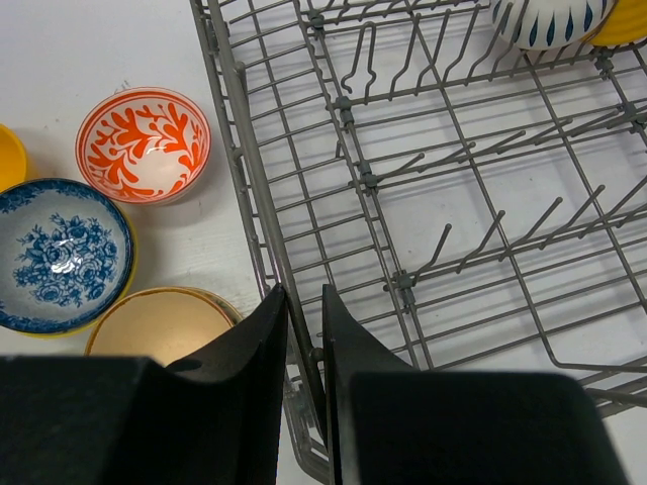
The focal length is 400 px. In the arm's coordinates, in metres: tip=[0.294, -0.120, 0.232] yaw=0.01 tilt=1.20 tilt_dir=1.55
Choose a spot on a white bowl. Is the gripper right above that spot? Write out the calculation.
White bowl: pixel (553, 24)
Spot straight below the gripper: (293, 339)
Offset right in the picture ≈ 0.223 m
Offset up in the picture ≈ 0.276 m
Picture right, in the arm's axes = (cos(yaw), sin(yaw)) = (cos(0.01), sin(0.01)) = (1.000, 0.010)
Picture up, in the arm's axes = (-sin(yaw), cos(yaw)) = (-0.010, 1.000)
Move = offset right · picture right + offset up · picture up = 0.223 · (1.000, 0.010) + 0.276 · (-0.010, 1.000) = (0.220, 0.278) m
Target = tip + move = (0.294, -0.120) + (0.220, 0.278) = (0.514, 0.158) m
Distance to move = √(0.220² + 0.278²) = 0.355 m
Lined up (within 0.02 m)? 0.355 ≥ 0.02, so no
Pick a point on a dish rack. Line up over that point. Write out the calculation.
Dish rack: pixel (441, 172)
Spot straight below the gripper: (293, 339)
Offset right in the picture ≈ 0.150 m
Offset up in the picture ≈ 0.177 m
Picture right, in the arm's axes = (cos(yaw), sin(yaw)) = (cos(0.01), sin(0.01)) = (1.000, 0.010)
Picture up, in the arm's axes = (-sin(yaw), cos(yaw)) = (-0.010, 1.000)
Move = offset right · picture right + offset up · picture up = 0.150 · (1.000, 0.010) + 0.177 · (-0.010, 1.000) = (0.148, 0.178) m
Target = tip + move = (0.294, -0.120) + (0.148, 0.178) = (0.442, 0.058) m
Distance to move = √(0.148² + 0.178²) = 0.231 m
Already lined up (within 0.02 m)? 0.231 ≥ 0.02, so no
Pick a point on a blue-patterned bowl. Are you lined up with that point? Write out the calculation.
Blue-patterned bowl: pixel (66, 237)
Spot straight below the gripper: (293, 339)
Offset right in the picture ≈ -0.201 m
Offset up in the picture ≈ 0.078 m
Picture right, in the arm's axes = (cos(yaw), sin(yaw)) = (cos(0.01), sin(0.01)) = (1.000, 0.010)
Picture up, in the arm's axes = (-sin(yaw), cos(yaw)) = (-0.010, 1.000)
Move = offset right · picture right + offset up · picture up = -0.201 · (1.000, 0.010) + 0.078 · (-0.010, 1.000) = (-0.202, 0.076) m
Target = tip + move = (0.294, -0.120) + (-0.202, 0.076) = (0.092, -0.044) m
Distance to move = √((-0.202)² + 0.076²) = 0.216 m
Lined up (within 0.02 m)? 0.216 ≥ 0.02, so no
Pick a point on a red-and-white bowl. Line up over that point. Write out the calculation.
Red-and-white bowl: pixel (145, 140)
Spot straight below the gripper: (293, 339)
Offset right in the picture ≈ -0.153 m
Offset up in the picture ≈ 0.185 m
Picture right, in the arm's axes = (cos(yaw), sin(yaw)) = (cos(0.01), sin(0.01)) = (1.000, 0.010)
Picture up, in the arm's axes = (-sin(yaw), cos(yaw)) = (-0.010, 1.000)
Move = offset right · picture right + offset up · picture up = -0.153 · (1.000, 0.010) + 0.185 · (-0.010, 1.000) = (-0.155, 0.183) m
Target = tip + move = (0.294, -0.120) + (-0.155, 0.183) = (0.139, 0.063) m
Distance to move = √((-0.155)² + 0.183²) = 0.240 m
Already lined up (within 0.02 m)? 0.240 ≥ 0.02, so no
